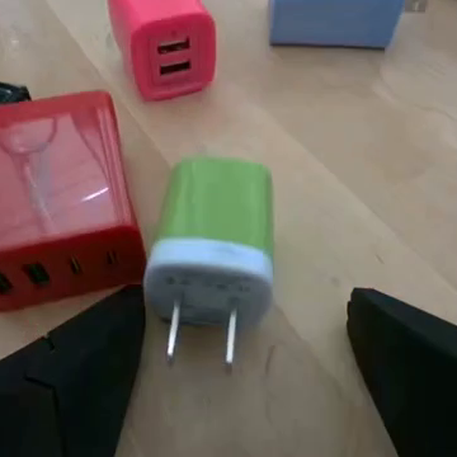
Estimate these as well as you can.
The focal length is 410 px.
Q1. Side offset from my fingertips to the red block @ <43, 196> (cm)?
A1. Close to 4.9 centimetres left.

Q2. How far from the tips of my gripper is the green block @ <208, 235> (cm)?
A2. Something like 3.0 centimetres.

